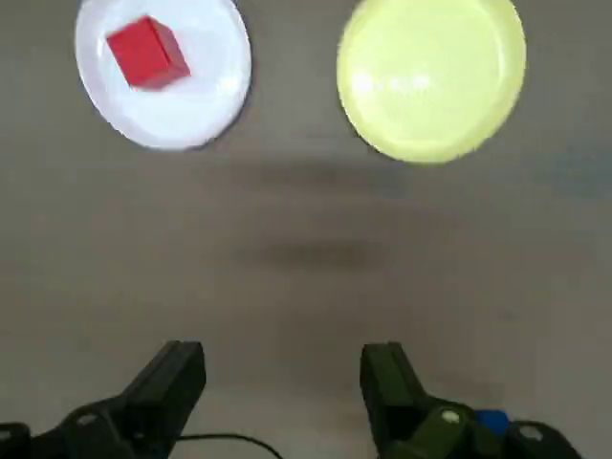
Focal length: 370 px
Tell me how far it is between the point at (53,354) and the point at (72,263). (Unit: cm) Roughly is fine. I get 15 centimetres.
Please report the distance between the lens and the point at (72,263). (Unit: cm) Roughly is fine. Close to 47 centimetres.
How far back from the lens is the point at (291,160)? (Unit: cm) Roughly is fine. Looks like 42 centimetres.
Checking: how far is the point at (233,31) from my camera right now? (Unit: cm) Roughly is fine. 38 centimetres, roughly.
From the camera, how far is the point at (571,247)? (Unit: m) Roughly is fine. The depth is 0.43 metres.
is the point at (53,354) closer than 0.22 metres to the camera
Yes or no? No.
